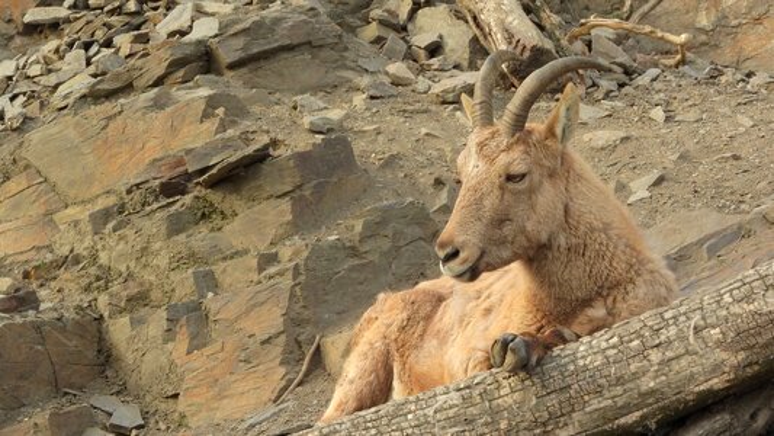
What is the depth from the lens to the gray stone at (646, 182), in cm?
1530.5
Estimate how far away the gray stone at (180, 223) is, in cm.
1466.4
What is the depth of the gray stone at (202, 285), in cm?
1401.6
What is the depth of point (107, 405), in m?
13.52
